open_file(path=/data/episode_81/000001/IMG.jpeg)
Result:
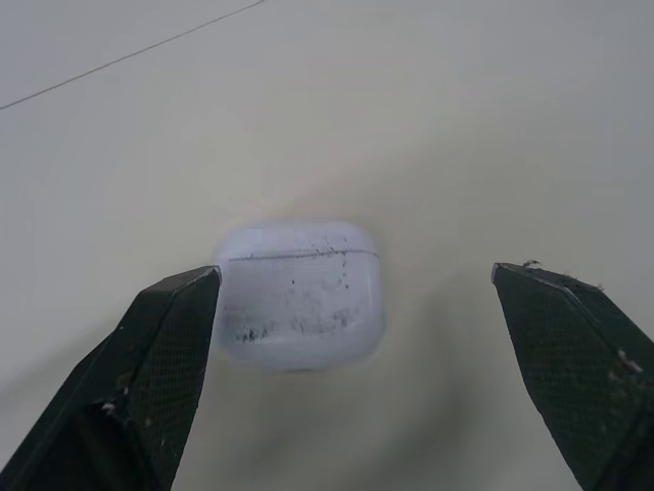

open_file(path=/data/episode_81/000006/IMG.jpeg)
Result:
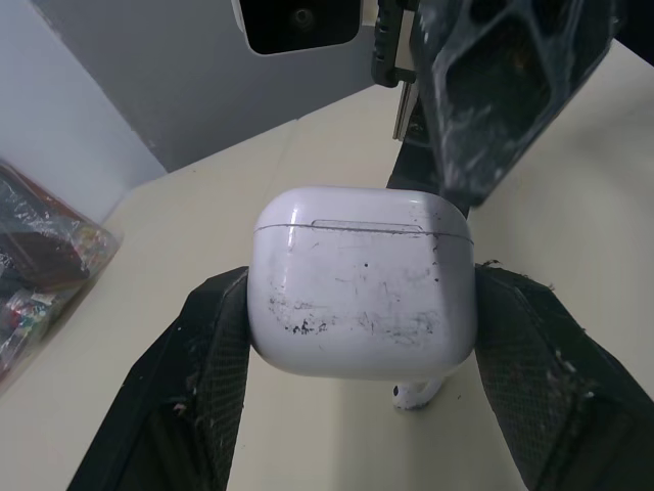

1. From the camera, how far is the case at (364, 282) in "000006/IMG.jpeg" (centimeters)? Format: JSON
{"result_cm": 8.2}
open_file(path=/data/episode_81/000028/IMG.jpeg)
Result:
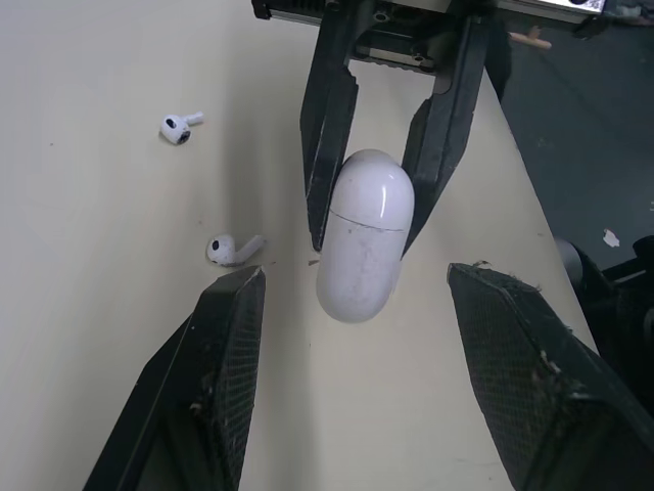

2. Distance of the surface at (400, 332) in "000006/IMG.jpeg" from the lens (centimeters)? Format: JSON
{"result_cm": 8.0}
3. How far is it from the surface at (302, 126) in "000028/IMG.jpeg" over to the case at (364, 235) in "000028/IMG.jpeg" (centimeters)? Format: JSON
{"result_cm": 4.7}
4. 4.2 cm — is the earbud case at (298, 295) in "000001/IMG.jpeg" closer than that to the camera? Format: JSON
{"result": false}
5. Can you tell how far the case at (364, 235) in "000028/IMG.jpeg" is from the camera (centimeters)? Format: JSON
{"result_cm": 8.9}
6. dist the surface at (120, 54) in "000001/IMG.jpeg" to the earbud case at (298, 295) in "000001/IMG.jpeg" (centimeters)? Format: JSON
{"result_cm": 14.9}
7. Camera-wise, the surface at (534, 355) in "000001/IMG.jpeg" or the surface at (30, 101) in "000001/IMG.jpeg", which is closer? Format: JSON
{"result": "surface at (534, 355) in \"000001/IMG.jpeg\""}
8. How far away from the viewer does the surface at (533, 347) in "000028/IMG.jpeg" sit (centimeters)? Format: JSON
{"result_cm": 6.5}
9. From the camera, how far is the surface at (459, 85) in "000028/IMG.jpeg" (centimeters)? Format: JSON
{"result_cm": 11.7}
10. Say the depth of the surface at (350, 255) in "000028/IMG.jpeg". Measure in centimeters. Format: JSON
{"result_cm": 9.0}
